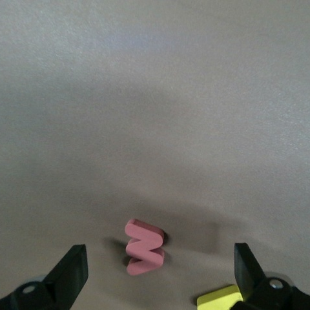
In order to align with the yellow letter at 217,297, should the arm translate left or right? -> Confirmed: right.
